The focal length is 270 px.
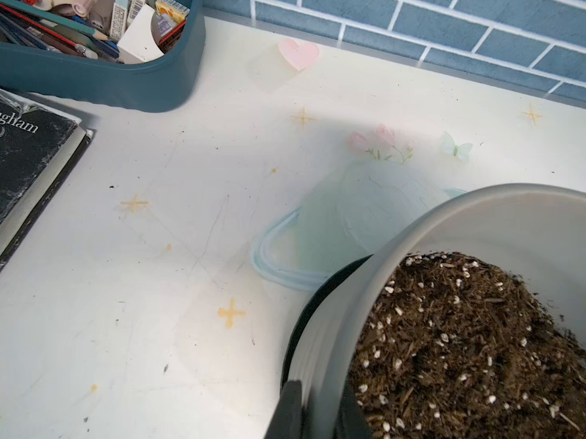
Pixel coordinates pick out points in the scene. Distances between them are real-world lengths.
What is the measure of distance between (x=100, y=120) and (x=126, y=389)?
24.4 cm

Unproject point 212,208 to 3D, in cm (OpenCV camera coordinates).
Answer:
(-7.9, -0.9, 27.5)

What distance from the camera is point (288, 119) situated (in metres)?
0.320

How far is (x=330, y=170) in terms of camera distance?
300mm

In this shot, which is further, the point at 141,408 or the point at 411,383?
the point at 141,408

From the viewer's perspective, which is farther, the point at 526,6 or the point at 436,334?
the point at 526,6

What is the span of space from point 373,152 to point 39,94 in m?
0.354

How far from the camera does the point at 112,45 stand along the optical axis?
284 mm

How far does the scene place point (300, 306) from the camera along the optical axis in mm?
248

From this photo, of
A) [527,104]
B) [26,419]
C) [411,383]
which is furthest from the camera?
[527,104]

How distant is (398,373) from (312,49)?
0.362 m

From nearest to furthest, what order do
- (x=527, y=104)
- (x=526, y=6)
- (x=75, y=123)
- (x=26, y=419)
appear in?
(x=26, y=419)
(x=75, y=123)
(x=526, y=6)
(x=527, y=104)

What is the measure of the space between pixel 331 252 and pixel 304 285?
0.136 feet

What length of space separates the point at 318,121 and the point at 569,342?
0.289 m

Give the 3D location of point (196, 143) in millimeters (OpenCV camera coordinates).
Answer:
(-100, -74, 299)

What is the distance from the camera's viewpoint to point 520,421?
0.142 m

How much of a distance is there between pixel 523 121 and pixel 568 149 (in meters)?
0.073

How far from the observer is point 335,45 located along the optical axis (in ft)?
1.260

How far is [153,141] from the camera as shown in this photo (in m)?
0.295

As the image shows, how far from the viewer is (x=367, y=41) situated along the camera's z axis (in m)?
0.388

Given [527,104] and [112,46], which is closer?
[112,46]

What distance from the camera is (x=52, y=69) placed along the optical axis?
25.4 centimetres

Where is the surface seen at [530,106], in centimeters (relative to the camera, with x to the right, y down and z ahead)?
(34.6, -15.3, 36.5)
